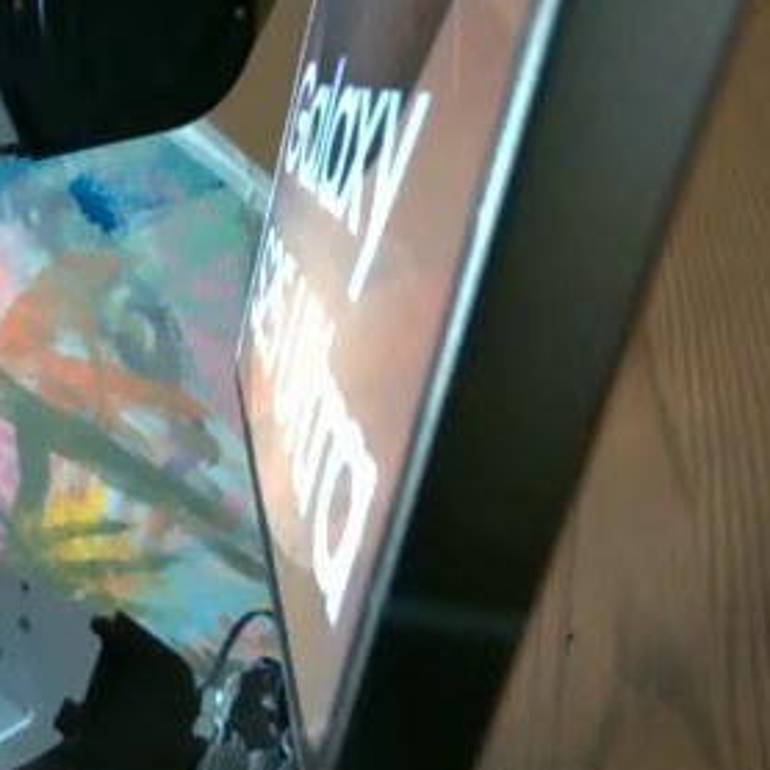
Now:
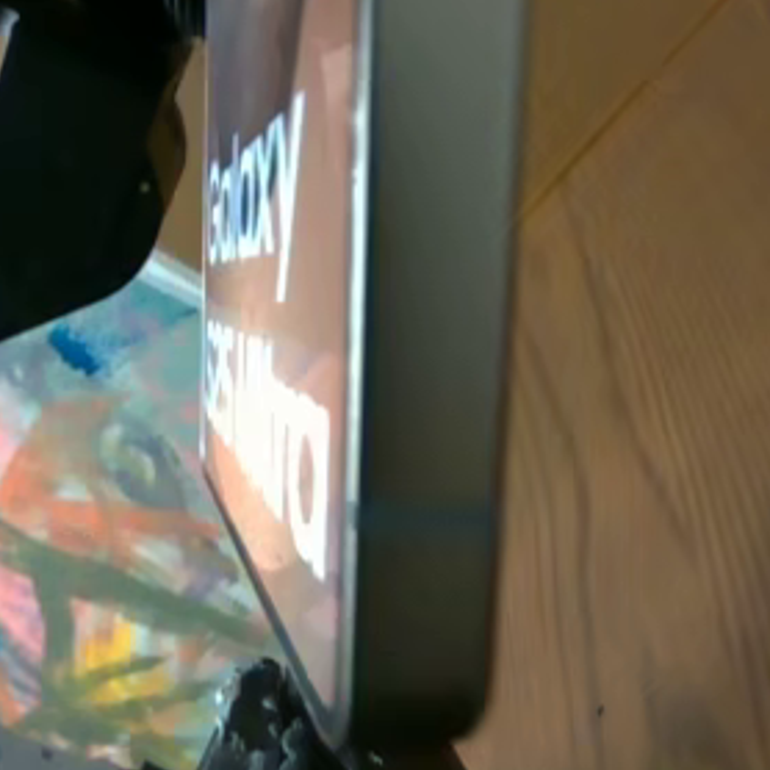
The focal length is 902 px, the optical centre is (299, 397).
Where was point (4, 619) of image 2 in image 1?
out of view
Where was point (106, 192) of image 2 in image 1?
[205, 3]
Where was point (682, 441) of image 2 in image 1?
[703, 393]
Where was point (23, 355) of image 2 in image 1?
[41, 200]
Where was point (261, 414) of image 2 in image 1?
moved
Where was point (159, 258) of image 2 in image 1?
[197, 123]
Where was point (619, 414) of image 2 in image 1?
[642, 357]
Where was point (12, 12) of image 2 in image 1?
moved
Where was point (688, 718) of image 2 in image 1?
[658, 656]
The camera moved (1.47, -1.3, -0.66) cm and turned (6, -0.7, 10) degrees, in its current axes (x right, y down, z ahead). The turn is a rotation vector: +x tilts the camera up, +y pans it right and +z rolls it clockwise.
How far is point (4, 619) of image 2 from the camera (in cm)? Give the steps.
Match in image 1: out of view, so can't triangulate
Depth by eye ≈ 122.2 cm
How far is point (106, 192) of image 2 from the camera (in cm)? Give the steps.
Match in image 1: (205, 3)
Lens distortion: small
Corrected for the turn = (205, 3) rotated by (-6, 0.7, -10) degrees = (163, 131)
Parallax in y = 131 - 192 = -61 px
Pixels from centre = 131 - 397 = -266 px
Depth = (focal length · move down - pixels from centre · move ahead) / parallax = (902 · (-1.3) - (-266) · (-0.66)) / (-61) = (-1172.6 - 175.56) / (-61) = -1348.16 / (-61) = 22.1 cm
